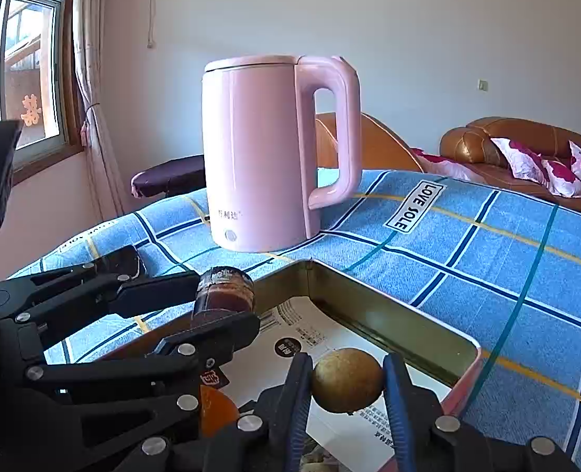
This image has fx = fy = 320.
how far is the point at (419, 422) from the small round yellow-brown fruit at (347, 380) in real life
=> 3.5 centimetres.
From where the camera sits, does the small round yellow-brown fruit at (347, 380) lie nearer than the point at (413, 208)? True or false?
=> True.
How much distance lies between the point at (131, 368) and the point at (166, 94), point to point?
=> 230.0 centimetres.
So how far away from us is the point at (131, 368) in this picture?
=> 9.6 centimetres.
the camera and the point at (126, 149) less than 490 centimetres apart? True or false?
=> True.
Estimate the distance that separates the point at (126, 149) and the point at (181, 351).
=> 237.7 centimetres.
